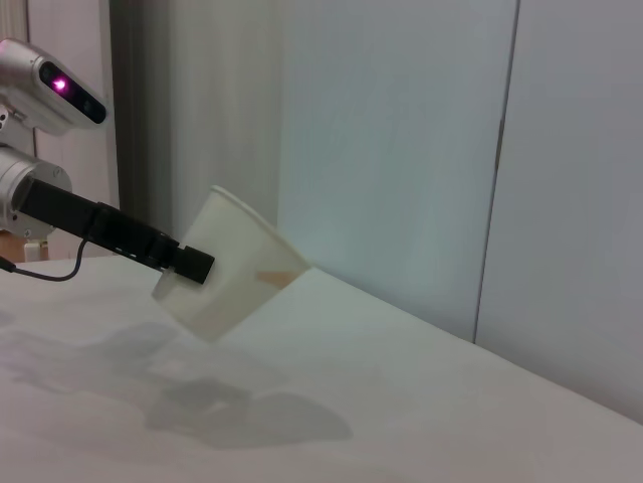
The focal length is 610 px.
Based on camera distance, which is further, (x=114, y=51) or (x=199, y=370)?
(x=114, y=51)

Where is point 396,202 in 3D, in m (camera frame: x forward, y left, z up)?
(0.671, -0.075, 0.045)

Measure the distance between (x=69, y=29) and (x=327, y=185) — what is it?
116.9 centimetres

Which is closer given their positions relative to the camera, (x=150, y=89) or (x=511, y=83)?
(x=511, y=83)

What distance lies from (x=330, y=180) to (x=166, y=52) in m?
0.817

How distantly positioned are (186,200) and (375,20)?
33.89 inches

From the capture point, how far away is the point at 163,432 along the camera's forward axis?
0.419 meters

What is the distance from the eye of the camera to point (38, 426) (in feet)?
1.361

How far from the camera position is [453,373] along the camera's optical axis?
0.537 meters

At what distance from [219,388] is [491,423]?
0.693 feet

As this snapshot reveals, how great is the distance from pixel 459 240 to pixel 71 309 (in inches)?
15.78

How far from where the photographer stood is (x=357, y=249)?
0.738 metres

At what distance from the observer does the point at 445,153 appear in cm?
60.1

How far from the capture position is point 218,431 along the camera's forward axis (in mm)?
424

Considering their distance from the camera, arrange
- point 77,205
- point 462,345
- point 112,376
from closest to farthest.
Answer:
point 77,205 → point 112,376 → point 462,345

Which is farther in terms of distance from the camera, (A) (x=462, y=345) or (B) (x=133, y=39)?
(B) (x=133, y=39)

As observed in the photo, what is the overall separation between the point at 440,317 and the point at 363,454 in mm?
252

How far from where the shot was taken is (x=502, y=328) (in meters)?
0.569

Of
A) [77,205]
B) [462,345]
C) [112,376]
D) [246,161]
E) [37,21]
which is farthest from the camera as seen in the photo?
[37,21]

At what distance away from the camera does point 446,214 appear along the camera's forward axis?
61.0cm

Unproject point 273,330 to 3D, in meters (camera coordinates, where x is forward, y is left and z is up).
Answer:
(0.609, 0.055, -0.087)

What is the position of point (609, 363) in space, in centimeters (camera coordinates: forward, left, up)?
(48.5, -22.2, -9.5)

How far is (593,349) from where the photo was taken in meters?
0.496
